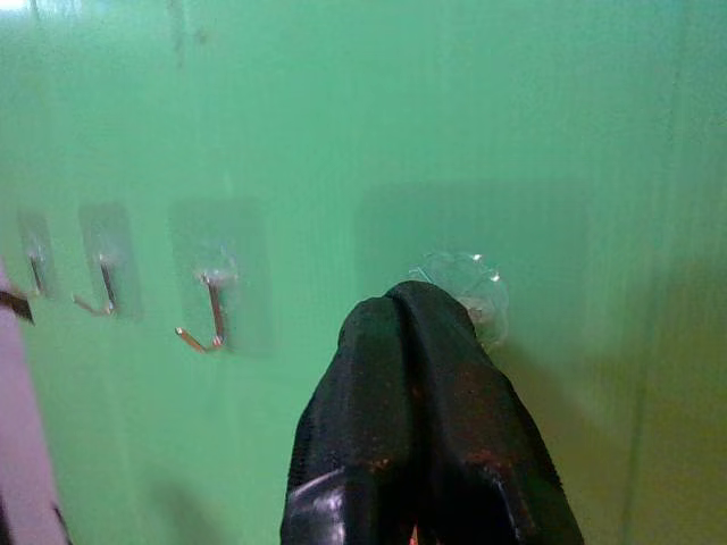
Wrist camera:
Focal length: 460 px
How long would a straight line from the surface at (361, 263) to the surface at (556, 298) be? Around 49 mm
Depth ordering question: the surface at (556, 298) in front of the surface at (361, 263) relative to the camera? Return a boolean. True
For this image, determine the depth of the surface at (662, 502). Around 93 mm
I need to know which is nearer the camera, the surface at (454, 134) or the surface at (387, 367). The surface at (387, 367)
